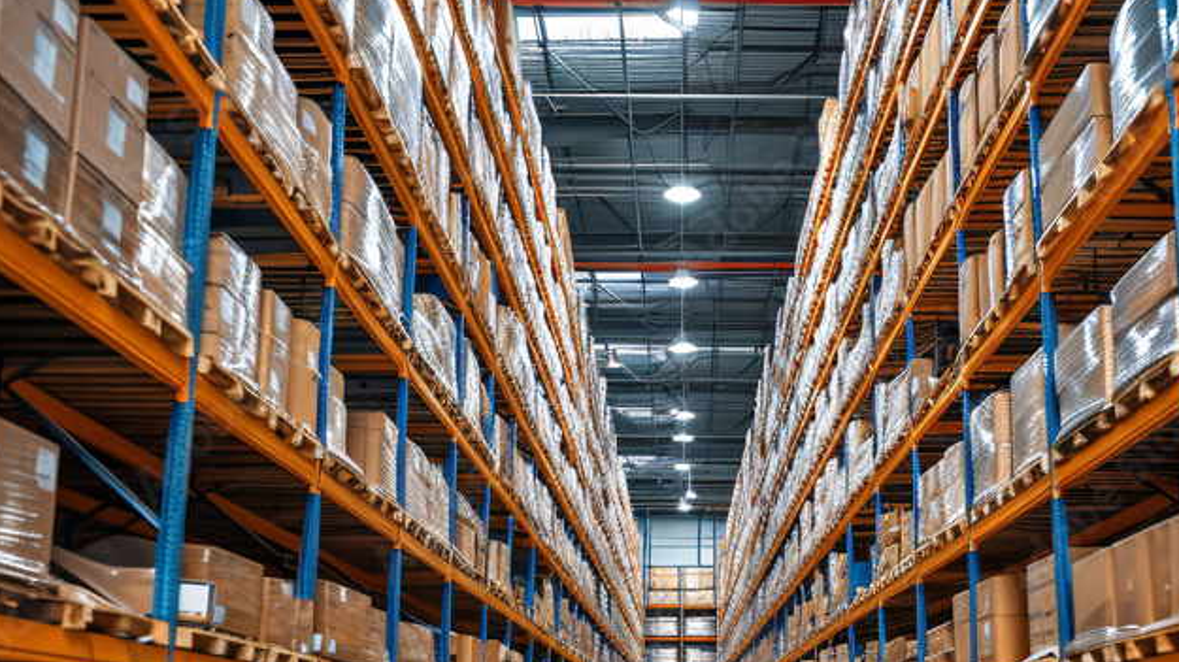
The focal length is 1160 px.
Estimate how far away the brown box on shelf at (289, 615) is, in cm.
565.2
